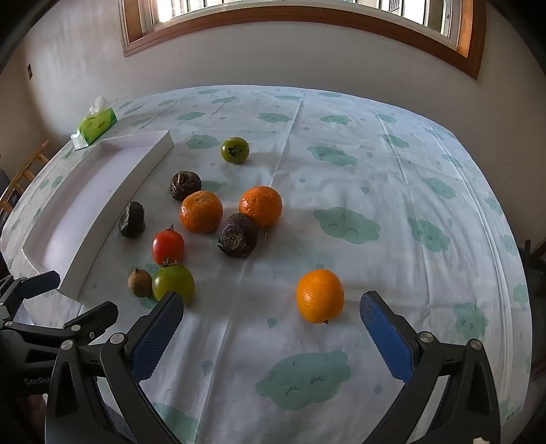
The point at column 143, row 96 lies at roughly 0.784 m from the camera.
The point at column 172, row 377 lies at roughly 0.123 m from the camera.
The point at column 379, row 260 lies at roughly 0.182 m from the camera.
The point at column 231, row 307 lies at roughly 0.160 m from the camera.
